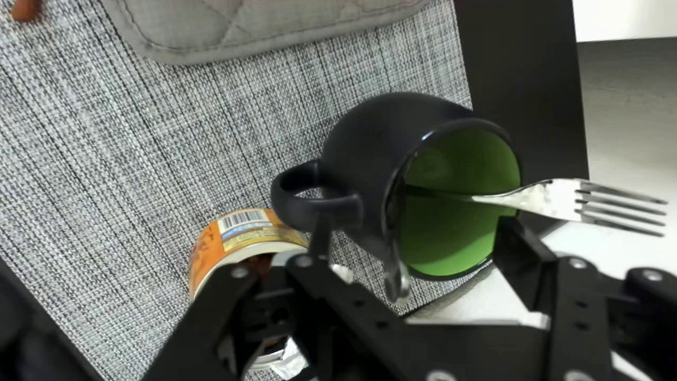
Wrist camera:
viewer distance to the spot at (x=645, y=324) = 11.2 cm
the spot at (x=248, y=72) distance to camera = 24.1 cm
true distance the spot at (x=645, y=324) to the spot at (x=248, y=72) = 22.5 cm
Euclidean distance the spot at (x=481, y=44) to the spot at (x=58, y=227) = 31.4 cm
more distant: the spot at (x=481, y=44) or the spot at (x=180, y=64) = the spot at (x=481, y=44)
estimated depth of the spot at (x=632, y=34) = 39.3 cm
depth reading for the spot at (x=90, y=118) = 21.8 cm
